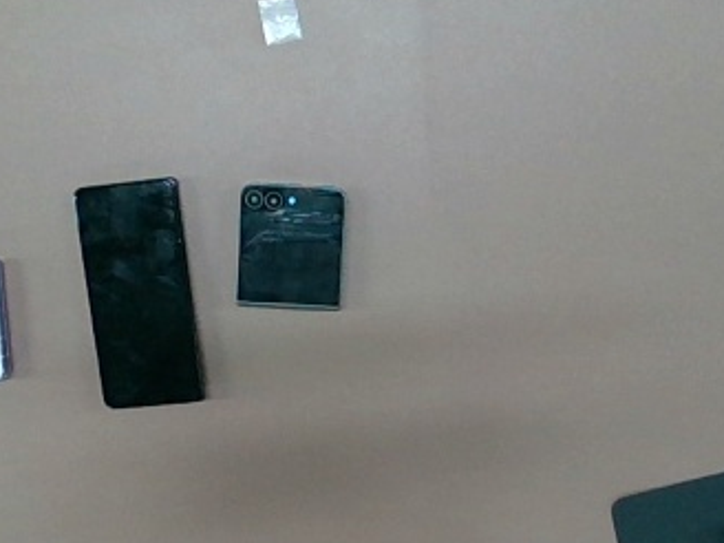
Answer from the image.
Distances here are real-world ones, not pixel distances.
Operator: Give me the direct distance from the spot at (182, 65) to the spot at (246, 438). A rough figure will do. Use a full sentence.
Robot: The spot at (182, 65) and the spot at (246, 438) are 26 cm apart.
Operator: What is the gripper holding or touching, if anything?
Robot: no gripper or held object is visible
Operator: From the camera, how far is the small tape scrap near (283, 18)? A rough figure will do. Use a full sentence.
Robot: Measured from the camera, the small tape scrap near (283, 18) is 57 cm away.
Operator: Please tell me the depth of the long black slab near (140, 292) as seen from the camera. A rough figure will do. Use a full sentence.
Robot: From where the picture was taken, the long black slab near (140, 292) is about 59 cm away.
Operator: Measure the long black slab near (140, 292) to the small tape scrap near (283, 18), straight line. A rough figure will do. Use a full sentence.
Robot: A string stretched from the long black slab near (140, 292) to the small tape scrap near (283, 18) would measure 21 cm.
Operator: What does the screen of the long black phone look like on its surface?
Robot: dark and glossy with smudges
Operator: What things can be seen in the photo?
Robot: a long black phone, a squarish dark phone with cameras, a whitish scrap, a dark object at the bottom right corner, and the edge of something at the left
